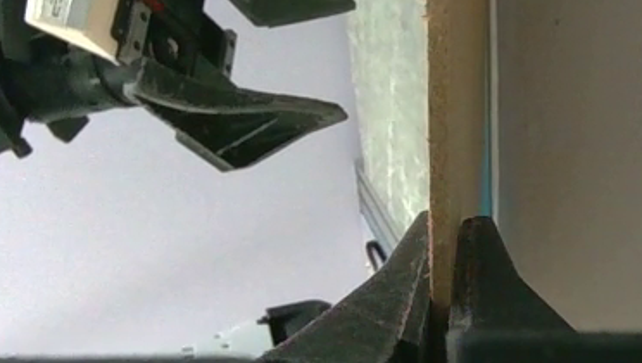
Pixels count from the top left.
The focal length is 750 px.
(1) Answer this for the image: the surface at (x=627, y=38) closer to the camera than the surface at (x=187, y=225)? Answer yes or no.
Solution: Yes
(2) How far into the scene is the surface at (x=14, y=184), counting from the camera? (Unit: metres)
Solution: Approximately 0.885 m
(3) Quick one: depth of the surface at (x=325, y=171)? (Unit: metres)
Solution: Approximately 0.947 m
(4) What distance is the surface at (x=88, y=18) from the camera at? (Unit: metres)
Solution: Approximately 0.422 m
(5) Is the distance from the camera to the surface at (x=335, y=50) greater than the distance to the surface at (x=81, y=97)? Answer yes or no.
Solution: Yes
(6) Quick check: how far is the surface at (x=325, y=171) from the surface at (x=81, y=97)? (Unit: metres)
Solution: Approximately 0.473 m
